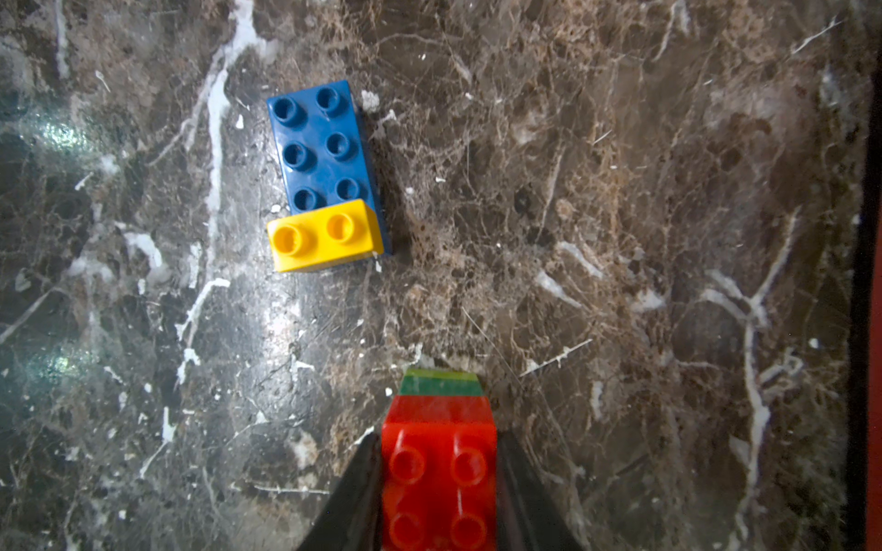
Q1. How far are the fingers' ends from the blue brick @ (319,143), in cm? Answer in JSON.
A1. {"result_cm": 10.9}

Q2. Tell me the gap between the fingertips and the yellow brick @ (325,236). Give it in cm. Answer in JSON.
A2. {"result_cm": 7.2}

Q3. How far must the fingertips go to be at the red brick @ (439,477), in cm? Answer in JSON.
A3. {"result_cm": 1.3}

